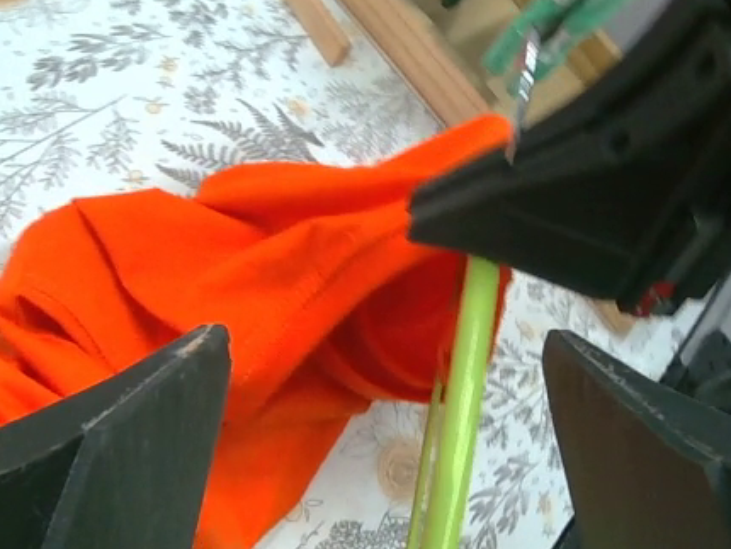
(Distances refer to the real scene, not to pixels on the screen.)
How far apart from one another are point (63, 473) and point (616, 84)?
0.196 meters

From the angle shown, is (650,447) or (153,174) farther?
(153,174)

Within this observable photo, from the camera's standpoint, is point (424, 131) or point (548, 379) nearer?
point (548, 379)

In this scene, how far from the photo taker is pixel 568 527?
1.496 ft

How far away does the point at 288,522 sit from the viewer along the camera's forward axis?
37.4 centimetres

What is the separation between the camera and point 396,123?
55.1 cm

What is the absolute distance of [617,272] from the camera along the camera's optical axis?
0.233 m

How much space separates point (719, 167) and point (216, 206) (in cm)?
22.6

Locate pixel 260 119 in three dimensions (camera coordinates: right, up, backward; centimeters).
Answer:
(-7.6, 11.3, -48.9)

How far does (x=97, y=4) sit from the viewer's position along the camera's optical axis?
0.467m

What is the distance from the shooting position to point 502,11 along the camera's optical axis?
26.75 inches

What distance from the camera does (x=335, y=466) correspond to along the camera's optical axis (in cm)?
40.0

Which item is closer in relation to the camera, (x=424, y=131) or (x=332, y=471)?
(x=332, y=471)

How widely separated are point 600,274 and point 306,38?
390 millimetres

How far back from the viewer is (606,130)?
0.208 meters

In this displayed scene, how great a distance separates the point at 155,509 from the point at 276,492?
250 millimetres

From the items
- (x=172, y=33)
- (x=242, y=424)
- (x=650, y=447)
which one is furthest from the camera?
(x=172, y=33)

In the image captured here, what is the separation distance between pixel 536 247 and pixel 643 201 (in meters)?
0.041

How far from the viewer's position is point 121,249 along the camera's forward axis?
309mm

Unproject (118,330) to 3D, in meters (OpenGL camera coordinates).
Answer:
(-0.108, -0.024, -0.295)

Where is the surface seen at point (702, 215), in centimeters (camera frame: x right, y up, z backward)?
(10.5, 1.9, -20.3)

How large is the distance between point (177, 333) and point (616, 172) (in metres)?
0.205

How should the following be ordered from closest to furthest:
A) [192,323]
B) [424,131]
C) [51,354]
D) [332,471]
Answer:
1. [51,354]
2. [192,323]
3. [332,471]
4. [424,131]
